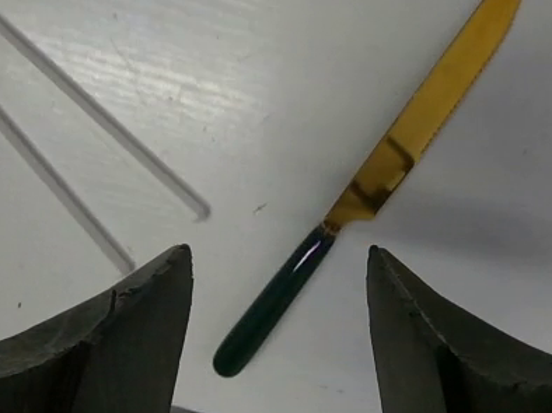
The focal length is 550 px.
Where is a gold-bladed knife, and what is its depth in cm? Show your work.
Position in the image: (443, 90)
Edge pixels: (367, 158), (399, 182)
Size in the image = sqrt((399 - 367)**2 + (182 - 158)**2) = 40 px
True size ~ 1.5 cm
Distance = focal length * true size / size in the image = 550 * 1.5 / 40 = 20.6 cm
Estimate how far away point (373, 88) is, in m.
0.195
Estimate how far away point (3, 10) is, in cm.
19.8
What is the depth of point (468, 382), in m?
0.062
